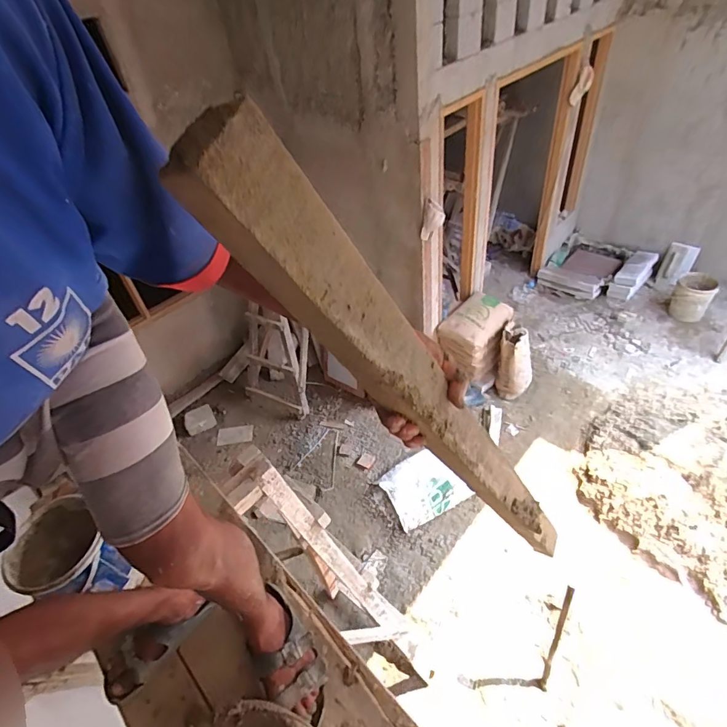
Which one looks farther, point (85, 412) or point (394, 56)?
point (394, 56)

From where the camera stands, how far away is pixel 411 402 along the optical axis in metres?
0.391

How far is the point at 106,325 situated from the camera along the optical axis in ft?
1.583

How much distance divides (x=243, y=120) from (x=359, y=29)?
2703 mm

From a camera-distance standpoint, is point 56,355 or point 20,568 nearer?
point 56,355

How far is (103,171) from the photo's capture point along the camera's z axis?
27.6 centimetres

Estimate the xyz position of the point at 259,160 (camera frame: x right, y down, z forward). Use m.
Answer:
(-0.055, -0.107, 0.235)

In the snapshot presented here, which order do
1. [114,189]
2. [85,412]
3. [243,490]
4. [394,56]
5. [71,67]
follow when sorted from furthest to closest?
[394,56], [243,490], [85,412], [114,189], [71,67]

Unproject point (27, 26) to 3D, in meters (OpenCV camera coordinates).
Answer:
(-0.150, -0.150, 0.199)

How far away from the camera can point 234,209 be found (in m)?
0.229

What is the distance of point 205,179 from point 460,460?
0.406 metres

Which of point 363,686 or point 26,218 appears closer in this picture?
point 26,218

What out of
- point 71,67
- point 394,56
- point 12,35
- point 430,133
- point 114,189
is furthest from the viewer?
point 430,133

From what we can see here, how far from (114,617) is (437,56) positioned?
2.766 metres

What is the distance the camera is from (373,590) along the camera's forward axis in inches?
62.56

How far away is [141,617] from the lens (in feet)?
2.392

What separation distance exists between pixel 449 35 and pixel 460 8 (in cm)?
14.7

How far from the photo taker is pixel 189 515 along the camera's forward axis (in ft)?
1.662

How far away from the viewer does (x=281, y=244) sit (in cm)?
25.6

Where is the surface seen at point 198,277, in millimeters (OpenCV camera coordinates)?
(-140, -73, 377)

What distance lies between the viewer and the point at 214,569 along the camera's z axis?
1.799 feet

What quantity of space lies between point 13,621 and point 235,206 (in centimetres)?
67.7

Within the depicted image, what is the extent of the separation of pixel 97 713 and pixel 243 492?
1.152 meters
